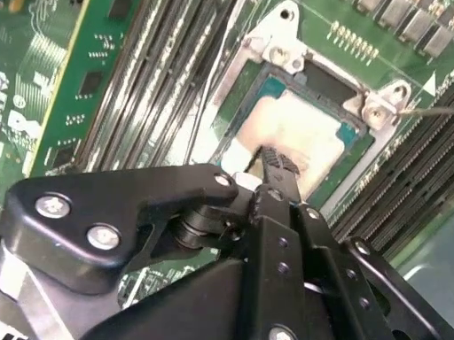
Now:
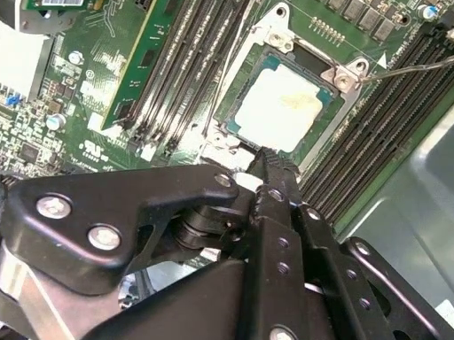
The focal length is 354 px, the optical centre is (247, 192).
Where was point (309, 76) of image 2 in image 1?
[326, 106]
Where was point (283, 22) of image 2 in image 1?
[289, 30]
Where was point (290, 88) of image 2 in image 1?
[299, 123]
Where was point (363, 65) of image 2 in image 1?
[402, 90]
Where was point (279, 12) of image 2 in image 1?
[284, 16]
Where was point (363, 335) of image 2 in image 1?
on the gripper
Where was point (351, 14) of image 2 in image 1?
[390, 19]
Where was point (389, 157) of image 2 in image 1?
[433, 213]
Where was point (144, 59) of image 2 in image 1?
[86, 85]
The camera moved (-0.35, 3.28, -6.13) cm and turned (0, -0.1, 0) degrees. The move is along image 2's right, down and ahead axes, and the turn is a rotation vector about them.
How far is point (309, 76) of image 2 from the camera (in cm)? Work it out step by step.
In image 1: (326, 106)
Lens distortion: small
Corrected for the turn = (326, 106) rotated by (0, 0.1, 0) degrees = (327, 106)
Disparity in y = 106 - 76 = 30 px
Pixels from centre = 106 - 192 = -86 px
Depth = (focal length · move down - pixels from centre · move ahead) / disparity = (354 · 3.28 - (-86) · (-6.13)) / 30 = (1161.12 - 527.18) / 30 = 633.94 / 30 = 21.1 cm
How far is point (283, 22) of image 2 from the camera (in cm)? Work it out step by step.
In image 1: (289, 30)
Lens distortion: small
Corrected for the turn = (289, 30) rotated by (0, 0.1, 0) degrees = (290, 30)
Disparity in y = 30 - 22 = 8 px, too small to triangulate
Depth by eye ≈ 19.6 cm
